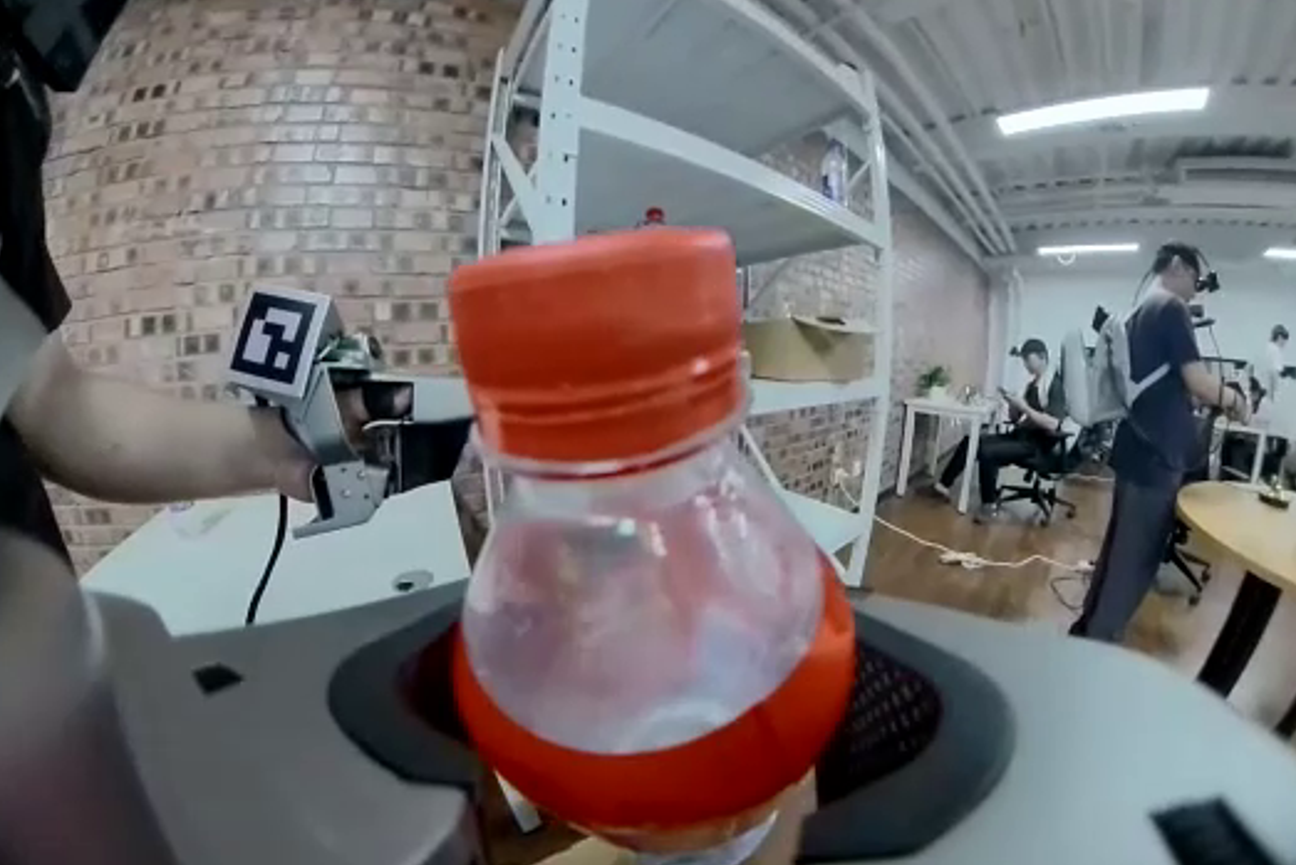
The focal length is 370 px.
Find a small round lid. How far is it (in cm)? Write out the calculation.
Position in the image: (598, 348)
Opposite edges: (587, 239), (618, 458)
Apparent size = sqrt((618 - 587)**2 + (458 - 239)**2) = 221 px
Actual size ~ 3.8 cm
Depth = focal length * actual size / apparent size = 370 * 3.8 / 221 = 6.4 cm
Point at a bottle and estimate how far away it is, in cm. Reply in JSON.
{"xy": [652, 663], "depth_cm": 6.3}
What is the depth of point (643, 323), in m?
0.061
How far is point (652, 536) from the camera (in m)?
0.067
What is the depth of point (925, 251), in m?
2.767
